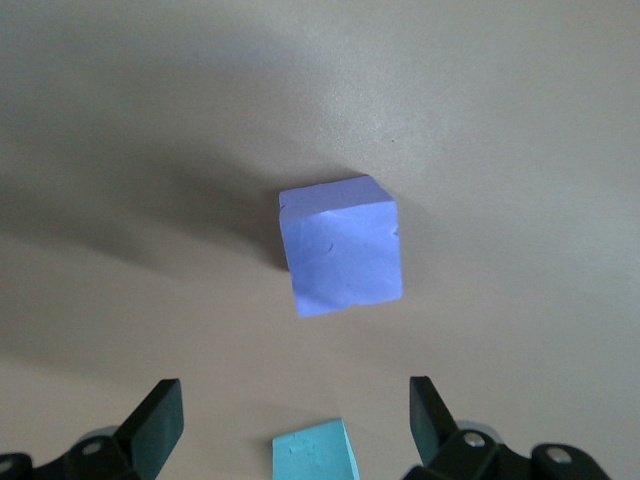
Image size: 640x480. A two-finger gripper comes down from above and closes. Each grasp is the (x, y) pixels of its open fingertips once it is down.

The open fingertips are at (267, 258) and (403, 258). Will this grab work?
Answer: Yes

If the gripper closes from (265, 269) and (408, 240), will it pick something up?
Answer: Yes

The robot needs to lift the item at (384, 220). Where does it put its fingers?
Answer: [[268, 253], [402, 228]]

